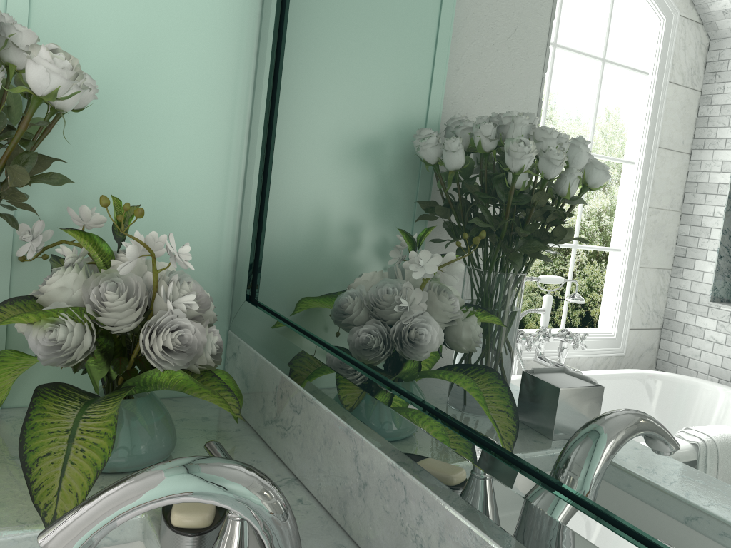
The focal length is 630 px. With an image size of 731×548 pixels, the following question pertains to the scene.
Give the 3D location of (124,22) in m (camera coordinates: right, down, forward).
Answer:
(-0.41, -0.39, 1.08)

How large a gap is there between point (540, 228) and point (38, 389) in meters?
0.64

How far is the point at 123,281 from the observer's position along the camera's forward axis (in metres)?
0.87

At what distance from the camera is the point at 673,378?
45 cm

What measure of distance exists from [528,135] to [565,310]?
0.17 meters

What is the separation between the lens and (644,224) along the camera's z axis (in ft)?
1.57

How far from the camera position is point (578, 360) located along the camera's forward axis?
53 centimetres

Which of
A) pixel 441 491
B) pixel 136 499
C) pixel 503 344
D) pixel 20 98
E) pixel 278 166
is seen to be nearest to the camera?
pixel 136 499

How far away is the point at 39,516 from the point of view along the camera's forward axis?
769 mm

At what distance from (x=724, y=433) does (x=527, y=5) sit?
41cm

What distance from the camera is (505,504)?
57cm

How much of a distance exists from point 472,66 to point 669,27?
0.23 m

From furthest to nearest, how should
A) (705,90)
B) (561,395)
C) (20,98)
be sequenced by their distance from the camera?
(20,98), (561,395), (705,90)

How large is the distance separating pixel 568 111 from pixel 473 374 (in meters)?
0.27

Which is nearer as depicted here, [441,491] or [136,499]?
[136,499]

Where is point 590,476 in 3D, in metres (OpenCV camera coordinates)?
(0.18, 0.18, 0.51)

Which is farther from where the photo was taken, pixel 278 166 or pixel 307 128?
pixel 278 166

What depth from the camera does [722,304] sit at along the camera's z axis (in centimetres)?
42

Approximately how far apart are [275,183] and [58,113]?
357 mm

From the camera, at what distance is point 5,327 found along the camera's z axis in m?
1.05

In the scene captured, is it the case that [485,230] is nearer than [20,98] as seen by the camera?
Yes

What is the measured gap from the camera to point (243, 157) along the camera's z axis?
48.0 inches

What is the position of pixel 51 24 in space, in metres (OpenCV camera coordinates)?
(-0.51, -0.36, 1.03)
